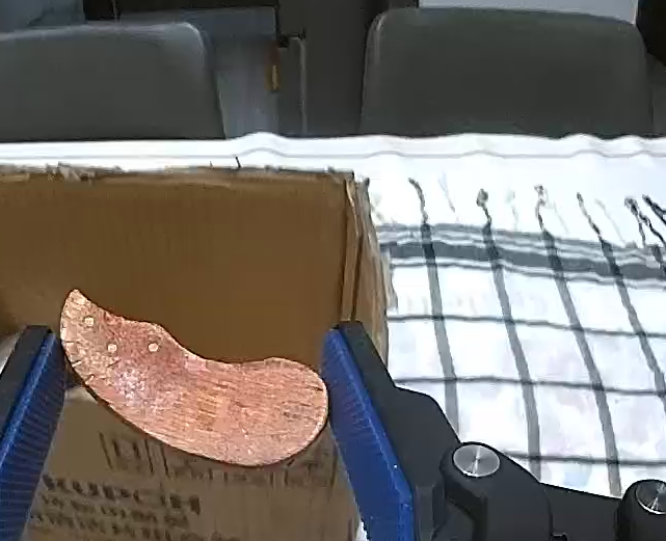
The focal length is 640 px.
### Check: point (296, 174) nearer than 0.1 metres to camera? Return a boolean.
false

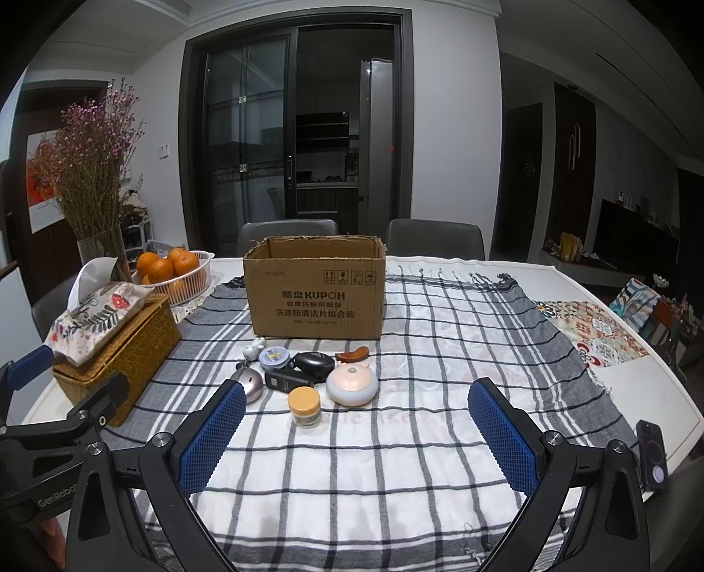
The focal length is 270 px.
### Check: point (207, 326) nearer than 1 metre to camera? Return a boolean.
true

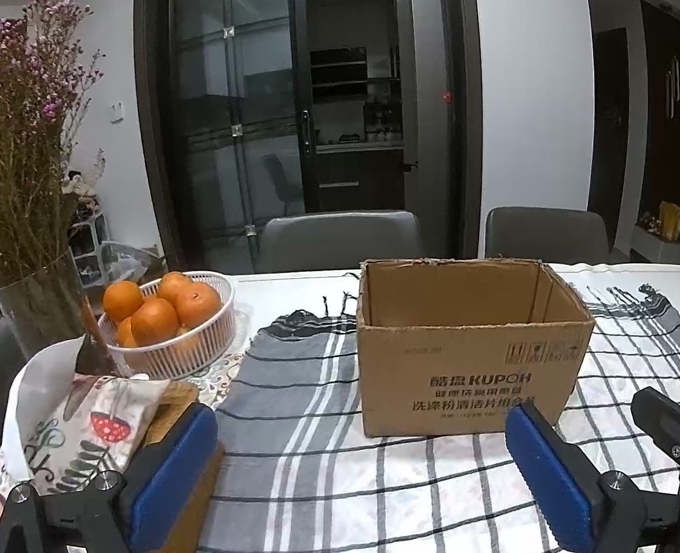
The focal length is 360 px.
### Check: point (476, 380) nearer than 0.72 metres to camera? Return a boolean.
true

